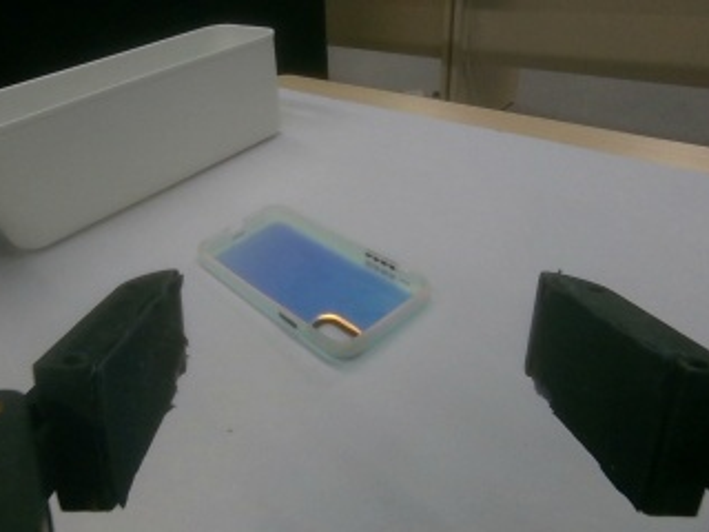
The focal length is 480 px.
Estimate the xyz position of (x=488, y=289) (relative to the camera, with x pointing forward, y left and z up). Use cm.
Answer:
(27.9, -7.5, -1.3)

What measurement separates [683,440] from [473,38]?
5.864 ft

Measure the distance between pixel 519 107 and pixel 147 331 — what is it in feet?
7.64

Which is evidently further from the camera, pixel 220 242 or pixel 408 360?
pixel 220 242

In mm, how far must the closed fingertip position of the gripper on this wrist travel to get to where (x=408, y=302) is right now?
158

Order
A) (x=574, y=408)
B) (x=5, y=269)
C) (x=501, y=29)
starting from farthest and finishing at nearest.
(x=501, y=29)
(x=5, y=269)
(x=574, y=408)

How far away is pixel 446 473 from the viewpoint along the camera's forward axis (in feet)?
0.65

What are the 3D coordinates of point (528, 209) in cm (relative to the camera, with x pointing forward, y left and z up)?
(33.9, -11.7, 3.8)

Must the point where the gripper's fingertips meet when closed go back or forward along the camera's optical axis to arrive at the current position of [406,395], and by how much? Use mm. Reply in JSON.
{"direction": "forward", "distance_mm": 113}

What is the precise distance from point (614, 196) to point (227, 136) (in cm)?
30.6

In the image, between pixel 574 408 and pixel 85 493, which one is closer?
pixel 85 493

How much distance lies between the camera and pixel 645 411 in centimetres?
7.0

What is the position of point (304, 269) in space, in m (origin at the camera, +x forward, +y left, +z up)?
(0.302, 0.032, -0.002)

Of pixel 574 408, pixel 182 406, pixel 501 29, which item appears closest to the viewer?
pixel 574 408

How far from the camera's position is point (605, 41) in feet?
4.70

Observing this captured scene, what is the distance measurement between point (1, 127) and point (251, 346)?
215 mm

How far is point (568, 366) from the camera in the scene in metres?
0.09

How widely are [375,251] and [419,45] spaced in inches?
64.11

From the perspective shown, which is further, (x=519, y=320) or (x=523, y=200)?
(x=523, y=200)

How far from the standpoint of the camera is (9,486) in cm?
4.5

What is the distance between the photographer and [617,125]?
191.0 centimetres

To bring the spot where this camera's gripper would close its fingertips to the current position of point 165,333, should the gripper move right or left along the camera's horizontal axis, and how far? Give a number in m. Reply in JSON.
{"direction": "left", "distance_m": 0.032}

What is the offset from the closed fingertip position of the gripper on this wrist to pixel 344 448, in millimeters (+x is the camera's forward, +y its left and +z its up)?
(94, 3, -72)

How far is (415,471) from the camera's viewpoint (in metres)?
0.20

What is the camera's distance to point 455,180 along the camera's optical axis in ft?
1.23

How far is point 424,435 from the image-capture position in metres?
0.21

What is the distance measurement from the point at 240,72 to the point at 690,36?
139.6cm
